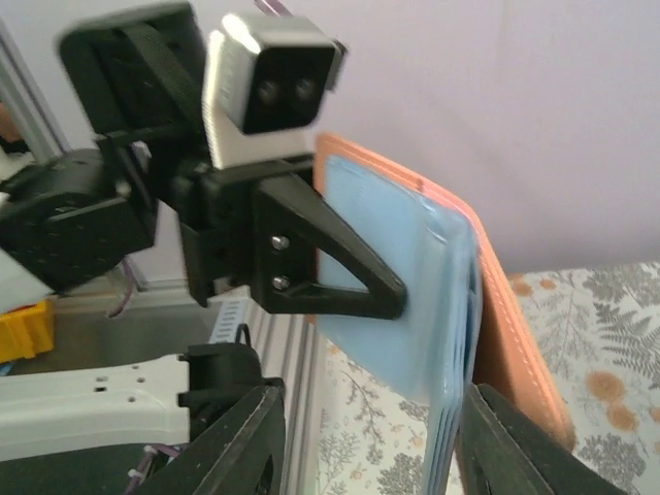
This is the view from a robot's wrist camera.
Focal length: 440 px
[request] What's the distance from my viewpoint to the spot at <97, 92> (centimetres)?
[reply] about 24.1 centimetres
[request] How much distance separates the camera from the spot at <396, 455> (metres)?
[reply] about 0.455 metres
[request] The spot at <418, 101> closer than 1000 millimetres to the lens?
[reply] yes
